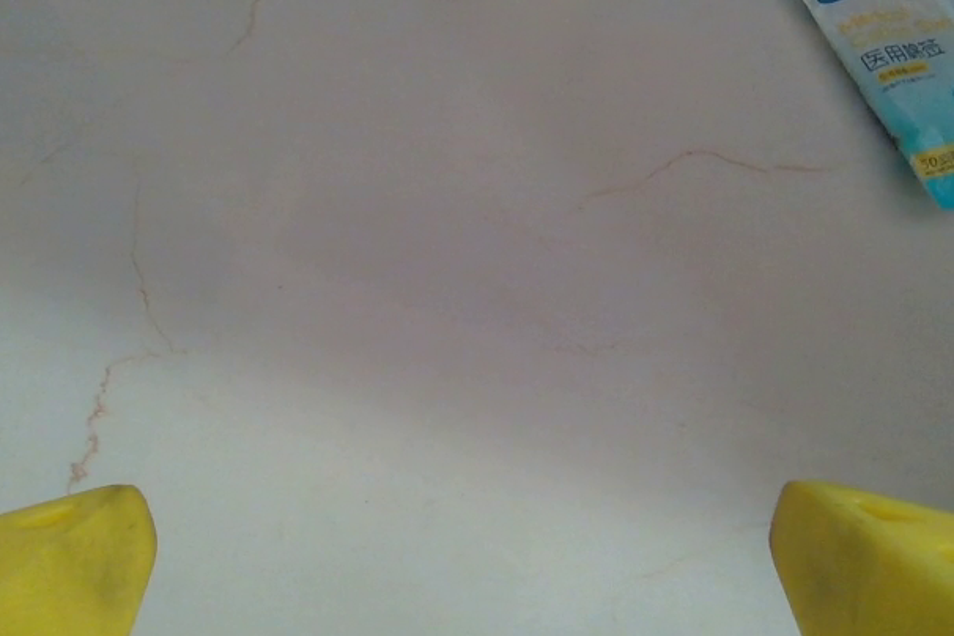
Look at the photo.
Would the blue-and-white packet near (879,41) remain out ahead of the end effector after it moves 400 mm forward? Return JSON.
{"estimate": false}

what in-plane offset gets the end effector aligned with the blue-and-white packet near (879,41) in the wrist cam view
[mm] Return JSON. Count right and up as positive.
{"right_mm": 215, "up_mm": 49}

